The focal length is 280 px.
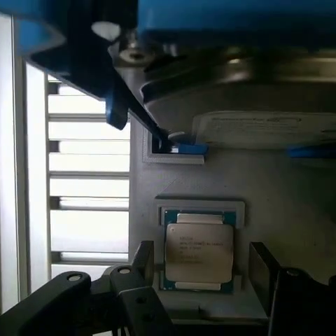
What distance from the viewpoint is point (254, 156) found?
0.178 metres

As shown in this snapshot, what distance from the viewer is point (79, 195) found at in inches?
7.76

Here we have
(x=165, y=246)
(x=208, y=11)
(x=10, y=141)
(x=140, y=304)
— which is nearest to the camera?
(x=208, y=11)

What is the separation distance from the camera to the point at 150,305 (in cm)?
7.8

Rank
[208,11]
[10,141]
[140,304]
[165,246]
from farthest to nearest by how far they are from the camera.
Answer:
[10,141]
[165,246]
[140,304]
[208,11]

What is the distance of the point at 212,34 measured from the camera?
3.0 cm

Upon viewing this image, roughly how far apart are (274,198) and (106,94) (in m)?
0.153

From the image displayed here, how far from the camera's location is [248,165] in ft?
0.585

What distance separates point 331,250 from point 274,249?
0.038 metres

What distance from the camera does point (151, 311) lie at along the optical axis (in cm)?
7.6

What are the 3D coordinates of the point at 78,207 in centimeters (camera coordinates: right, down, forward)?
(-6.3, 2.8, 19.8)

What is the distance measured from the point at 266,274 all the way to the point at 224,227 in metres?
0.059

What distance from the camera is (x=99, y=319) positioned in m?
0.096

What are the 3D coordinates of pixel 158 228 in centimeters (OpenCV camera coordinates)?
(-0.6, 4.0, 18.4)

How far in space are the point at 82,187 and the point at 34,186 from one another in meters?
0.035

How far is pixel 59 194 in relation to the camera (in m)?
0.198

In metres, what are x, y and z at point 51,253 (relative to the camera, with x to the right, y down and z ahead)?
(-0.084, 0.062, 0.201)

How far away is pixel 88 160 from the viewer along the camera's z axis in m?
0.195

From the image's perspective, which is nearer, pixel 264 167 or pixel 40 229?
pixel 264 167

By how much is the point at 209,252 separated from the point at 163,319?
0.103 meters

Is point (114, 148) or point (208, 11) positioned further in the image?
point (114, 148)

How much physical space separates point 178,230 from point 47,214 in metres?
0.096

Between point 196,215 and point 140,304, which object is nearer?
point 140,304
